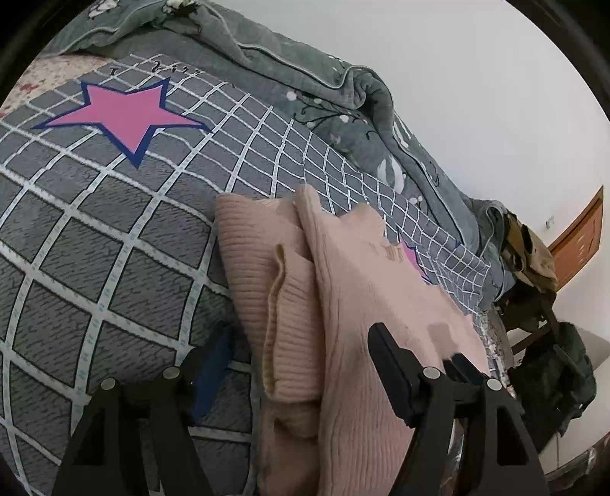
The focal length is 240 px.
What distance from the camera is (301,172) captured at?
11.68 inches

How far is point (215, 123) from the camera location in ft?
0.753

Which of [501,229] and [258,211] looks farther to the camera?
[501,229]

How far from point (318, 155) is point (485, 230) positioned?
644mm

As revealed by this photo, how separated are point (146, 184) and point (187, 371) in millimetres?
112

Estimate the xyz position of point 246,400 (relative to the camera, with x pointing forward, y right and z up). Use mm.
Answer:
(87, -26, -68)

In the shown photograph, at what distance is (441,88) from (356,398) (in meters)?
0.974

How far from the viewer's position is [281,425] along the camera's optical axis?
0.273 feet

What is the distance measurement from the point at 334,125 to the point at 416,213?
0.257 meters

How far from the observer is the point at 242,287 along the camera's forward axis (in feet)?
0.342

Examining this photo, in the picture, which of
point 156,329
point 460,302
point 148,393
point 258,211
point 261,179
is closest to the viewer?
point 148,393

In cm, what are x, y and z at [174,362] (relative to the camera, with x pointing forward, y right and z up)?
(7.7, -5.4, -4.6)

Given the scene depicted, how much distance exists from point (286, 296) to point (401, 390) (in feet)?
0.201

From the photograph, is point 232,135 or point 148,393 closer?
point 148,393

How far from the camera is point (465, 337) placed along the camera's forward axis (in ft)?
0.844

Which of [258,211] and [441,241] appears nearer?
[258,211]

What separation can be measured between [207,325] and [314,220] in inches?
3.47

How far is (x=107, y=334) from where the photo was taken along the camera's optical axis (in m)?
0.063

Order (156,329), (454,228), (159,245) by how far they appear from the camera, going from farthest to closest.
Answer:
(454,228) > (159,245) > (156,329)

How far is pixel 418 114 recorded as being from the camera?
69.2 cm

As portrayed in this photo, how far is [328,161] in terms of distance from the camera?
0.385 meters

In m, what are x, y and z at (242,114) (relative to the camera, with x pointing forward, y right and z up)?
(0.266, -0.081, 0.176)

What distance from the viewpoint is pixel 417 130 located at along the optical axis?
732 millimetres
